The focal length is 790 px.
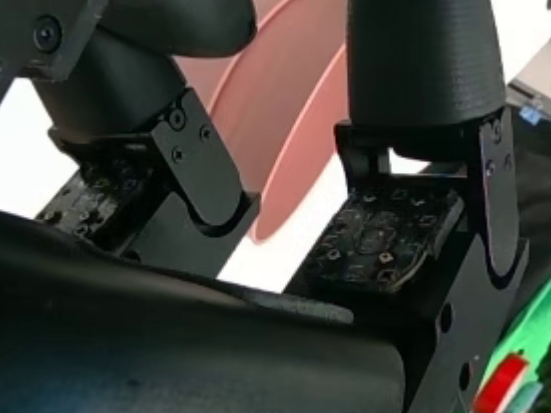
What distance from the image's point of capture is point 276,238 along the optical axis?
515 millimetres

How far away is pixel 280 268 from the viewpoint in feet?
1.80

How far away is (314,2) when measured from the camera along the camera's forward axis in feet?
1.02

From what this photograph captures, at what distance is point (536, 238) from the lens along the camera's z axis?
1056 millimetres

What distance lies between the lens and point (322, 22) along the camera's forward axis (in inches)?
12.25
